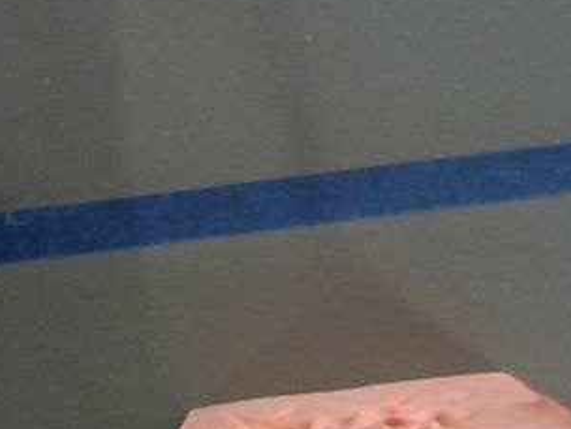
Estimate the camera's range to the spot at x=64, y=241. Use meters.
0.17 m.
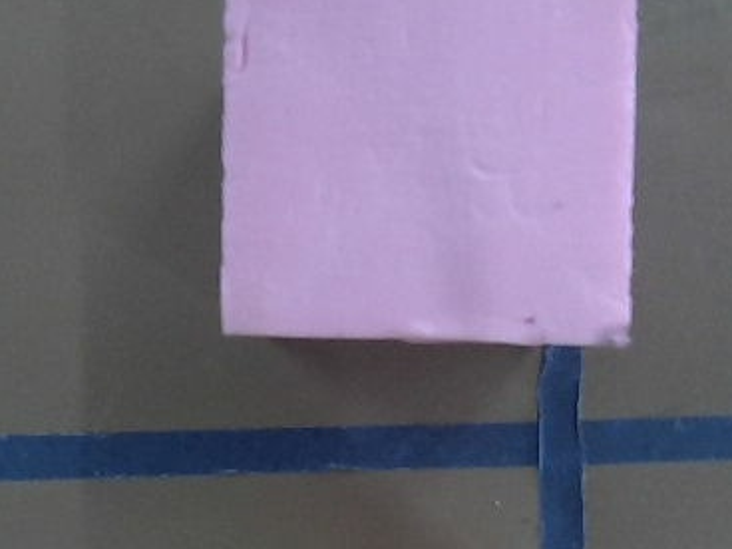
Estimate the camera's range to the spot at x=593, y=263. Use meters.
0.14 m.
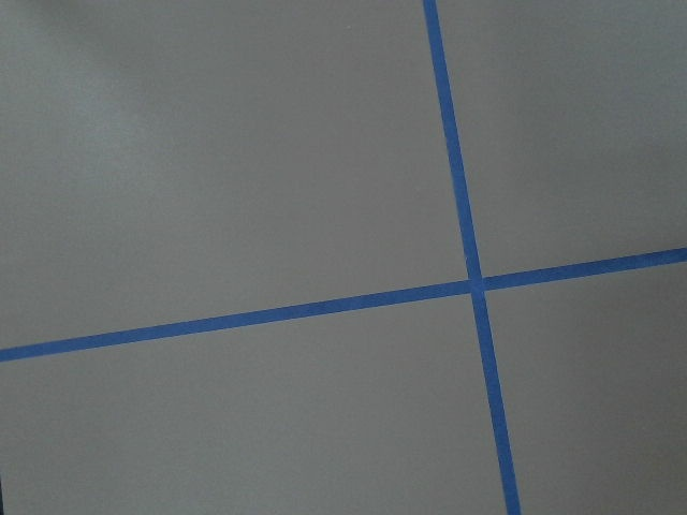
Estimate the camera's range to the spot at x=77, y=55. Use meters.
0.42 m.
